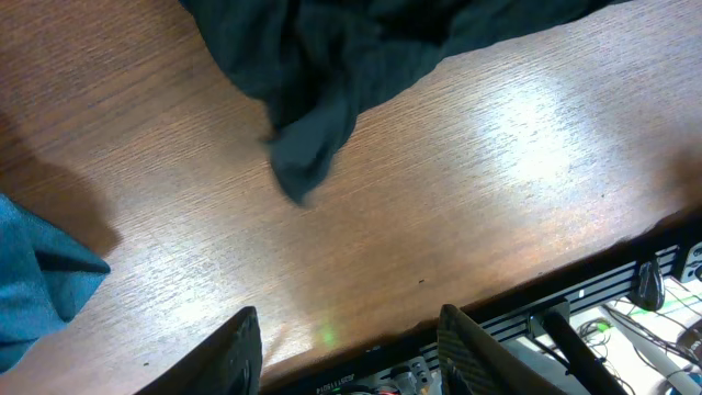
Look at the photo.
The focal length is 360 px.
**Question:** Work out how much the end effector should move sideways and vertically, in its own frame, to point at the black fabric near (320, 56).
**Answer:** 1.8 cm left; 5.4 cm up

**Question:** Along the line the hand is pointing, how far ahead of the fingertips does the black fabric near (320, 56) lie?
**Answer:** 16.0 cm

